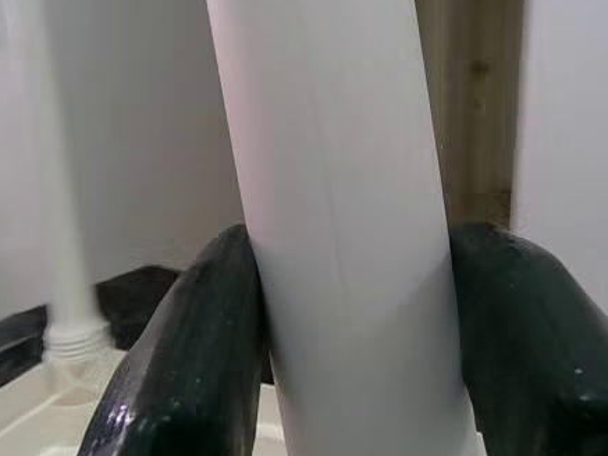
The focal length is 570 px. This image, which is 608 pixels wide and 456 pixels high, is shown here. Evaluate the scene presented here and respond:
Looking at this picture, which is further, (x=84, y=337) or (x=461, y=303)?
(x=84, y=337)

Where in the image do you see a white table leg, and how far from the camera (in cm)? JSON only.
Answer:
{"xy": [336, 200], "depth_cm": 7.7}

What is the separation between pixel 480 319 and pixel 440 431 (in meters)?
0.019

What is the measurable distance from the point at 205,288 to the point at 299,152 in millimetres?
22

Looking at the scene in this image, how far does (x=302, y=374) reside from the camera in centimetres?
8.4

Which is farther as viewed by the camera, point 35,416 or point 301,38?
point 35,416

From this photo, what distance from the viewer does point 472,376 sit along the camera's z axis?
79 mm

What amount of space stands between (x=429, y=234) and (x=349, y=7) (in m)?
0.033

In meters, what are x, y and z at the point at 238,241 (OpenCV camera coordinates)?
(-0.010, 0.002, 0.088)

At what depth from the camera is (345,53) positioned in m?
0.075

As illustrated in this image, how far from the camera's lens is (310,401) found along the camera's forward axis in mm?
85

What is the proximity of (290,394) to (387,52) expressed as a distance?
0.174ft

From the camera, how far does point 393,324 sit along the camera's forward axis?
0.079 metres

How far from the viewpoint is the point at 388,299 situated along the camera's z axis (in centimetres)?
7.9

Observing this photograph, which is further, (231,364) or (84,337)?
(84,337)

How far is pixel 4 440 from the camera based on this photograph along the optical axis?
42.0 cm

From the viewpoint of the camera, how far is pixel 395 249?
0.257 ft

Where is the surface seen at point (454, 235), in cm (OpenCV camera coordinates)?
(2.3, 0.1, 8.6)
